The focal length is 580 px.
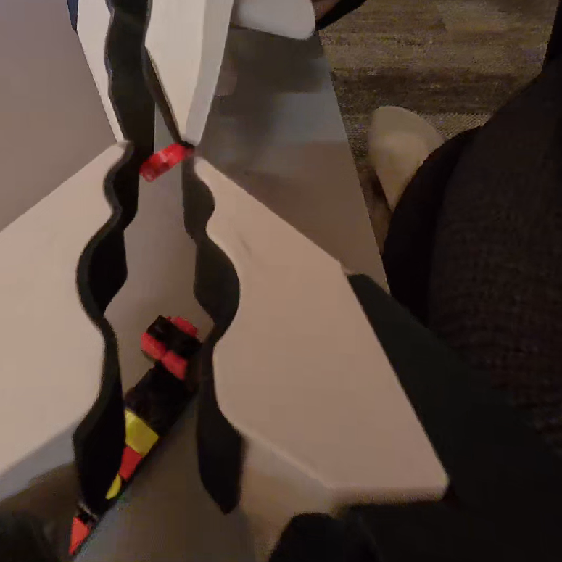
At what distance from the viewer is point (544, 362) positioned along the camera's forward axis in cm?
18.2

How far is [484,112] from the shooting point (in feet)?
4.60

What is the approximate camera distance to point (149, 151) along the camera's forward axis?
158 mm

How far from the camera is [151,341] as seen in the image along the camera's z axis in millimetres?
168
